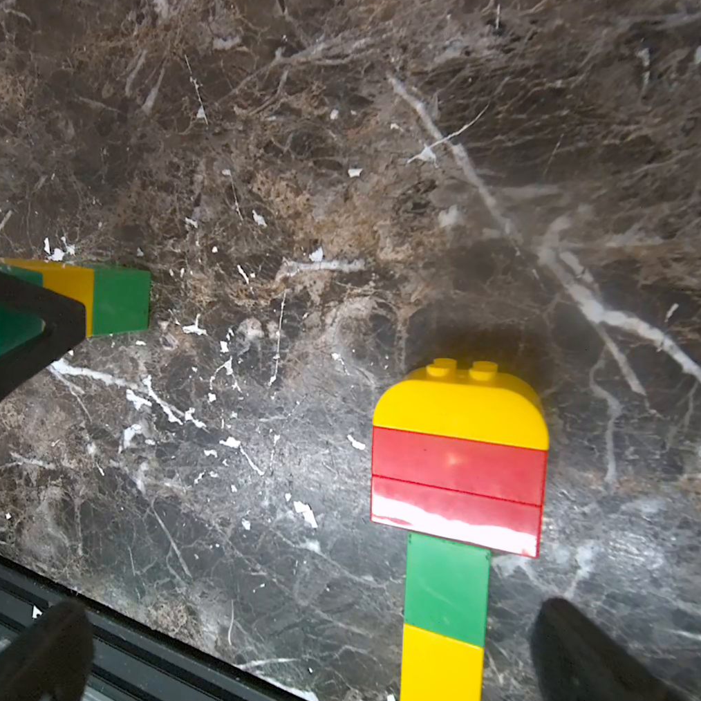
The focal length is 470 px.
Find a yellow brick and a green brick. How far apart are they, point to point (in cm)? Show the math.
Yellow brick: pixel (440, 664), depth ≈ 18.9 cm
Green brick: pixel (445, 565), depth ≈ 18.3 cm
Offset in the image plane ≈ 4.0 cm
Depth offset = 18.9 - 18.3 = 0.6 cm
Distance = √(offset in the image plane² + depth offset²) = √(4.0² + 0.6²) = 4.0 cm
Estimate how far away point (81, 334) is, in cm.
18.8
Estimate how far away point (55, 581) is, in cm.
34.0
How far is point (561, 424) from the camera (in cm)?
18.8
